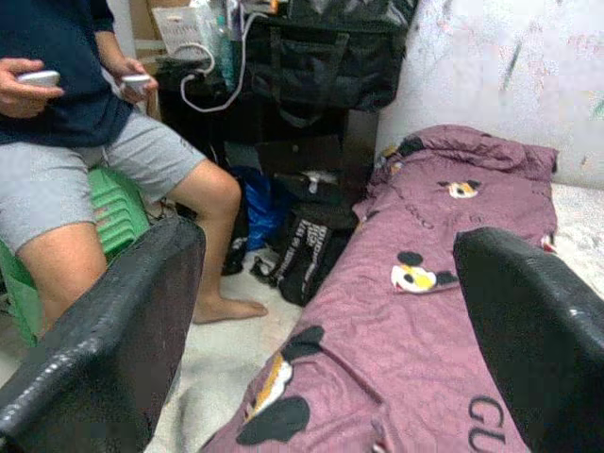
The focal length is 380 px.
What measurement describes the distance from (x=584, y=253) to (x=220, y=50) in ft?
4.130

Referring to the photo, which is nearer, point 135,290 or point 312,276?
point 135,290

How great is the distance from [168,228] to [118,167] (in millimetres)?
937

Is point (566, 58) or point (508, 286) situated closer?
point (508, 286)

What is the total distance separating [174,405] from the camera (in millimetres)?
968

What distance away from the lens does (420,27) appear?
1.277m

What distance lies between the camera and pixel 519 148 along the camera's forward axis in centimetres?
122.8

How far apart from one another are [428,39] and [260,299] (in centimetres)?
105.0

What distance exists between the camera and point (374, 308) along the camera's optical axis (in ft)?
2.272

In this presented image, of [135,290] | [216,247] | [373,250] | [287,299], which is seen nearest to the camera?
[135,290]

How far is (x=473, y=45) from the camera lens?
1238 mm

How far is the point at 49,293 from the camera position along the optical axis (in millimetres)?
663

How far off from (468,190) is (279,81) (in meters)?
0.635

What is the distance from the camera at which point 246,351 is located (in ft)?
3.674

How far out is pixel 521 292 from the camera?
2.91 inches

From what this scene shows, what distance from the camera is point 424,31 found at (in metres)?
1.278

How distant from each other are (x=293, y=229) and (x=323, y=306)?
1.861ft

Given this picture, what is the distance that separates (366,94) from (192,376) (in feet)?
2.990

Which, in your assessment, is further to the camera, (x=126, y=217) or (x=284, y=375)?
(x=126, y=217)

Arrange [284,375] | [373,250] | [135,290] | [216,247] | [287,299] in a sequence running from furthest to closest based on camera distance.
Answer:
1. [287,299]
2. [216,247]
3. [373,250]
4. [284,375]
5. [135,290]

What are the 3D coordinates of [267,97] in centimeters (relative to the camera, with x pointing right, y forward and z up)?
(-10.2, 112.5, 36.3)

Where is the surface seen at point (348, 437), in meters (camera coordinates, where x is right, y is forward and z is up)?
(0.057, 0.470, -0.267)

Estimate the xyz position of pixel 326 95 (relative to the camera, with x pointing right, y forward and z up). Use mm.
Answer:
(65, 1056, 346)
